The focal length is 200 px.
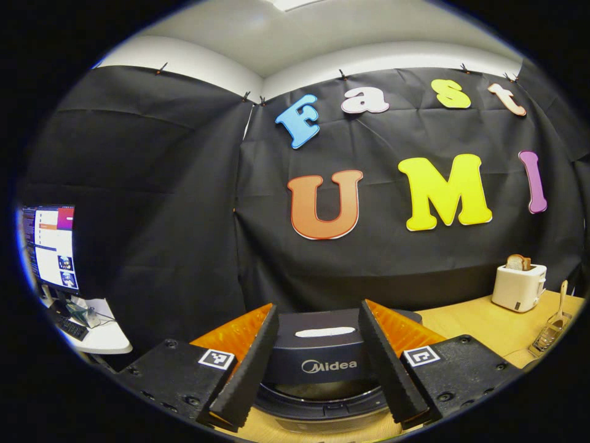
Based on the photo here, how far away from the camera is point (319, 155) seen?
0.739m

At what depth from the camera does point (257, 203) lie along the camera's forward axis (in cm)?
81.3

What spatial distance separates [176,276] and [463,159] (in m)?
1.194

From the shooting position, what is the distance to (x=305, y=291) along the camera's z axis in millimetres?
699

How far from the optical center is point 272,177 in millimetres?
820

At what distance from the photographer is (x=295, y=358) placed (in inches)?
3.98

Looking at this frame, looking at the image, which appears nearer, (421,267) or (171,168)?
(421,267)

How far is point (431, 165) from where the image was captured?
1.682 ft

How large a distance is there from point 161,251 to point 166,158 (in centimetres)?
43.7

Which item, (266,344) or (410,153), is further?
(410,153)

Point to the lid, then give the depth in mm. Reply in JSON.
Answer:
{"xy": [322, 350], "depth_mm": 100}

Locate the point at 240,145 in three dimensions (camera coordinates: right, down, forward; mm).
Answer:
(-299, -451, 934)

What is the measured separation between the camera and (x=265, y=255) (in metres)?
0.782

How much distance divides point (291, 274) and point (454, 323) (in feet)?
1.982

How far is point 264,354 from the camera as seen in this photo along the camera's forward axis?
0.089 m

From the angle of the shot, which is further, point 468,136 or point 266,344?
point 468,136

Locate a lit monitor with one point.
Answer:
(48, 245)

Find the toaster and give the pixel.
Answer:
(518, 287)

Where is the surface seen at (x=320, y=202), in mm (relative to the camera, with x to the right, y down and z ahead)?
(92, -77, 697)

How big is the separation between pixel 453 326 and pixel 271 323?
0.552 m
